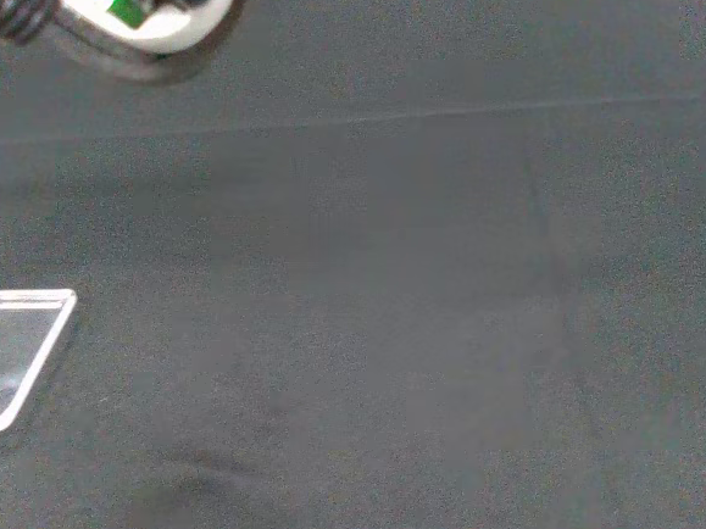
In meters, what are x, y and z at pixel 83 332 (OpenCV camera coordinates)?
(-0.144, 0.036, 0.403)

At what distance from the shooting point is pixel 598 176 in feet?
1.524

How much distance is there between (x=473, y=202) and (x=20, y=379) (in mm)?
270

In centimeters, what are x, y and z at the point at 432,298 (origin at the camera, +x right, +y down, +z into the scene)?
(4.2, 1.8, 39.5)

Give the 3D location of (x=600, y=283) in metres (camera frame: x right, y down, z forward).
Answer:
(0.130, 0.010, 0.391)

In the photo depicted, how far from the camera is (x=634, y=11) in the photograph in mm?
558

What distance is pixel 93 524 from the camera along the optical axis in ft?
1.024

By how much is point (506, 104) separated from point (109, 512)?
385mm

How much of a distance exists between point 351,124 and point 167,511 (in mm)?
318

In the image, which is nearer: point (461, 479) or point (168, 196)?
point (461, 479)

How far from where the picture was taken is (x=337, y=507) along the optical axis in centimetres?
30.6

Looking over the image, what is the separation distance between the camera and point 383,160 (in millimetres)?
504

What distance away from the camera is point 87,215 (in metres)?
0.489

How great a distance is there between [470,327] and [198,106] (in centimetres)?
31.4

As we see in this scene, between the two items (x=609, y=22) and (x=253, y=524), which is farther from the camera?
(x=609, y=22)

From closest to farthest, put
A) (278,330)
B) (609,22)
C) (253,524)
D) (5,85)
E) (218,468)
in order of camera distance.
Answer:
1. (253,524)
2. (218,468)
3. (278,330)
4. (609,22)
5. (5,85)

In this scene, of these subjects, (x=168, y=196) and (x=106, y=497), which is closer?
(x=106, y=497)

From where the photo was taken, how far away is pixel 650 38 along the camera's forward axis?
0.564 m

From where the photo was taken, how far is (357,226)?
45.0 centimetres

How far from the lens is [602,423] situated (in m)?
0.323

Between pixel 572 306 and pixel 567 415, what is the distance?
0.070 meters

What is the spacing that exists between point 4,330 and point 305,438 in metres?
0.187

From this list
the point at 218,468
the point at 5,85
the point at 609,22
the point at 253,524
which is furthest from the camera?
the point at 5,85
